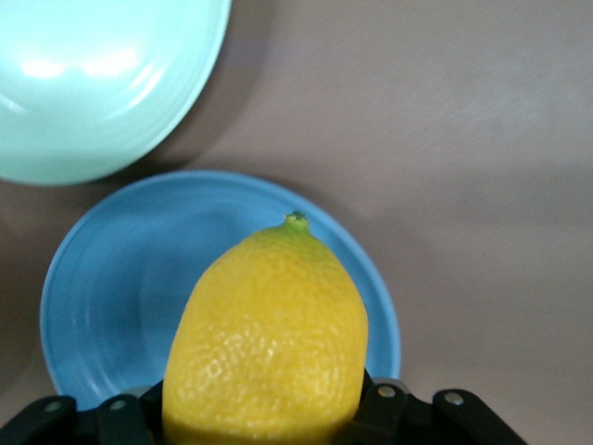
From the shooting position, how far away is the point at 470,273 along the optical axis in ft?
0.637

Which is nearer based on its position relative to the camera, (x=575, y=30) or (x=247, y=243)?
(x=247, y=243)

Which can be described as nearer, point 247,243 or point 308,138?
point 247,243

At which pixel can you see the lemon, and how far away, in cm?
(269, 338), 9.5 cm

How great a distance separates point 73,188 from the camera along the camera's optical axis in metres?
0.208

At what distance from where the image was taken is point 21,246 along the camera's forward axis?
220 mm

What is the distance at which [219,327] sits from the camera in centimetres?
9.8

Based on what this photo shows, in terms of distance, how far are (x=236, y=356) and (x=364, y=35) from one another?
0.517 ft

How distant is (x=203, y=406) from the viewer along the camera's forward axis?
90 millimetres

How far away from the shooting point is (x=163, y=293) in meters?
0.210

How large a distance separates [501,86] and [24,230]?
0.918 ft

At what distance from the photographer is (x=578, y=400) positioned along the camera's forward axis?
0.203m

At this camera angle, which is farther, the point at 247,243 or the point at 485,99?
the point at 485,99

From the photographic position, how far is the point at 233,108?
18.8 cm

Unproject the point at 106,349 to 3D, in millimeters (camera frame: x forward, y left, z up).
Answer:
(208, 113, -73)

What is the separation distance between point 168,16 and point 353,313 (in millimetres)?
166

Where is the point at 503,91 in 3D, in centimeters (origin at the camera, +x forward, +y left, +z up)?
(17.3, -10.0, 6.5)

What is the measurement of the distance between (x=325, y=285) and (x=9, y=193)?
21.3cm
